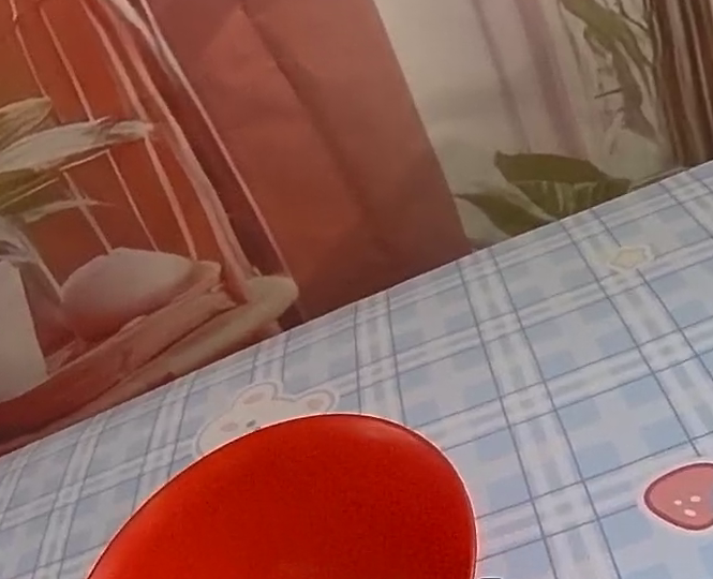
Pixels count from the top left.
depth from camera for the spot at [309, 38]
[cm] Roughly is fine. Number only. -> 43
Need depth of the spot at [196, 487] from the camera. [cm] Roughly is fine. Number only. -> 20
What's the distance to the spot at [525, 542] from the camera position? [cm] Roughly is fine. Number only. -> 22
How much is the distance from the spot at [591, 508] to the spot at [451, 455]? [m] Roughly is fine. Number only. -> 0.06
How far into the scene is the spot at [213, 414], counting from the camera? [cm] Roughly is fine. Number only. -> 35
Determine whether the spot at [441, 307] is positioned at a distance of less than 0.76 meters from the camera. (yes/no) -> yes
